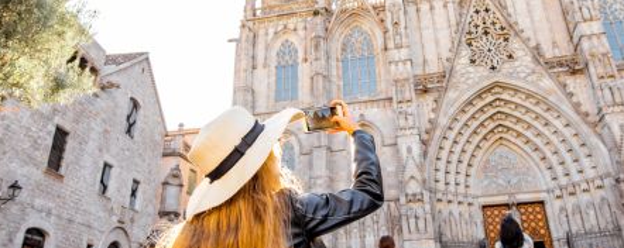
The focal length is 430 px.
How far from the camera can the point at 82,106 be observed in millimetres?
14784

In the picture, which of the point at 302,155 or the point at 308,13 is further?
the point at 308,13

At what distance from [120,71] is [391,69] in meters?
11.1

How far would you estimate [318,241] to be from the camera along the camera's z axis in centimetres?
170

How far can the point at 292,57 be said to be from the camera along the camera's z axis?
72.2ft

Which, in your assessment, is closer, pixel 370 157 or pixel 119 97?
pixel 370 157

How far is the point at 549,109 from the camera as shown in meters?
17.2

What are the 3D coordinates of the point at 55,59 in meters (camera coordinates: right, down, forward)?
(-4.96, -1.25, 8.56)

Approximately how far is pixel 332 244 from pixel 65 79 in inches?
458

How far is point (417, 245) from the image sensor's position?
1499 centimetres

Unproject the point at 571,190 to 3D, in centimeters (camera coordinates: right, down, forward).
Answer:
(1017, 262, 1616)

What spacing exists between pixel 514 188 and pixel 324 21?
12053mm

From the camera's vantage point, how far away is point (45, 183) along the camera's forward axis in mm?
12898

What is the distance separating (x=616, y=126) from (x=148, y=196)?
61.4ft

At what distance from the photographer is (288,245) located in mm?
1425

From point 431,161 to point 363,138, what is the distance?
15.8 metres

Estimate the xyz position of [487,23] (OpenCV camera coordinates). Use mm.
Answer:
(8223, -4706, 19423)

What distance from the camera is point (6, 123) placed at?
38.7 feet

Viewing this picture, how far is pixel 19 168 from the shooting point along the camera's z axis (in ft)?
39.4

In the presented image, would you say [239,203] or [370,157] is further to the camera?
[370,157]

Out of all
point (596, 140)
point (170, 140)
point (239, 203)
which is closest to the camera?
point (239, 203)

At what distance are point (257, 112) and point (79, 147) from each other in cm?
808

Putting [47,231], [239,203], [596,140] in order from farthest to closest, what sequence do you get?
[596,140] > [47,231] > [239,203]
